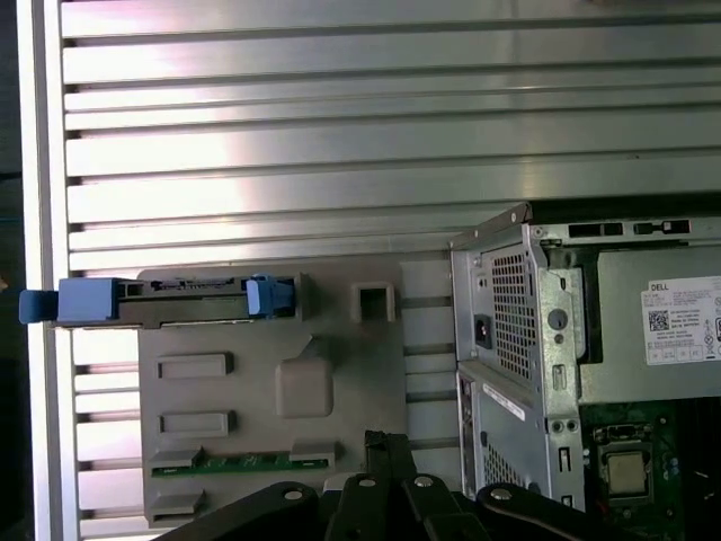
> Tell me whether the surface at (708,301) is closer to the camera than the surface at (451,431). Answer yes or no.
Yes.
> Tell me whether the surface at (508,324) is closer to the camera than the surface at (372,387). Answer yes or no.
Yes.
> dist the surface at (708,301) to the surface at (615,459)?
7.5 inches.
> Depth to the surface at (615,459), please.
13.9 inches.
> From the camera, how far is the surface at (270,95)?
14.9 inches.
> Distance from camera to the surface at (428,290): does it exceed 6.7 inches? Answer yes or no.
Yes.
